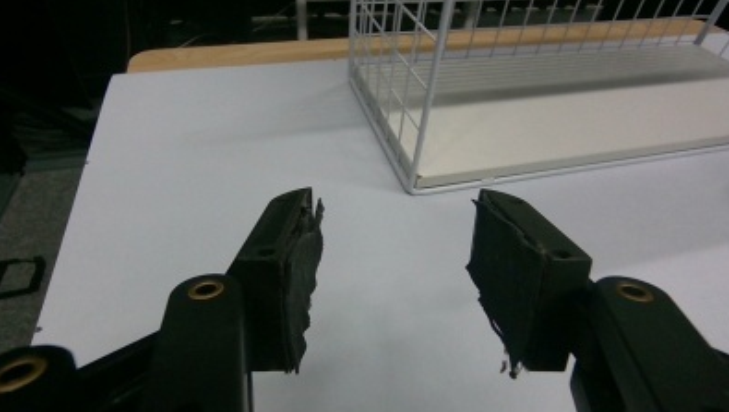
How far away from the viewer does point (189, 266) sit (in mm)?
214

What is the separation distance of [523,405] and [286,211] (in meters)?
0.144

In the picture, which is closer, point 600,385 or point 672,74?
point 600,385

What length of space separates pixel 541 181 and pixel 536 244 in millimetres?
221

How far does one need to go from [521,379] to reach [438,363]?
0.124 ft

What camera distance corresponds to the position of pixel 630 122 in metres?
0.320

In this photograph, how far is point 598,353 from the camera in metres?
0.069

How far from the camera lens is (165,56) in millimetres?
425

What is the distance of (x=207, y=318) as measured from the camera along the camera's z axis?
6.4cm

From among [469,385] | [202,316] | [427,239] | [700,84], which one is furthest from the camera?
[700,84]

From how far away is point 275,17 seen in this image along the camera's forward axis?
1.865 meters

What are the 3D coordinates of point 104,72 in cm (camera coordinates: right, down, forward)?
(-77.0, -39.3, 116.7)

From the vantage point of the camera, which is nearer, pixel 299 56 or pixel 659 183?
pixel 659 183

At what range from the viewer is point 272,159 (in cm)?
28.4

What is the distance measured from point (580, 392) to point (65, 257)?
9.77 inches

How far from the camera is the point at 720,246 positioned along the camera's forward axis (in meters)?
0.248

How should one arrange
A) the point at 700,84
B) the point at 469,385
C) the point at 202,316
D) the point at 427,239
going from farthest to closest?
the point at 700,84 → the point at 427,239 → the point at 469,385 → the point at 202,316

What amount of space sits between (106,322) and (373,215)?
0.498ft

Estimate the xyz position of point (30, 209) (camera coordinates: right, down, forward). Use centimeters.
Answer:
(-89.9, 1.0, 105.5)

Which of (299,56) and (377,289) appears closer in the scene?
(377,289)

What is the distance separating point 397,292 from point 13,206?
50.77 inches

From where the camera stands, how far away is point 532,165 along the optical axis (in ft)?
0.912

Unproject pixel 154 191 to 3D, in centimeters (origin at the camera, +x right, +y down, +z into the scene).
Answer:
(-13.5, -0.9, 25.4)
